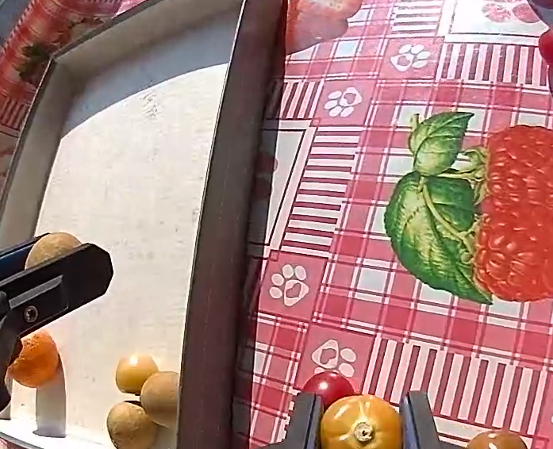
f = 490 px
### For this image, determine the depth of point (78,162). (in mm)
around 336 mm

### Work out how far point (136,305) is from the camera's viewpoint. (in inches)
around 10.0 in

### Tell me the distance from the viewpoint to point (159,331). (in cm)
around 23.9 cm

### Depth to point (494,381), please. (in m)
around 0.154 m

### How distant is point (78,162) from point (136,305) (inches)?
around 5.5 in

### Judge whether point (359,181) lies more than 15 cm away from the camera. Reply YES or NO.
YES

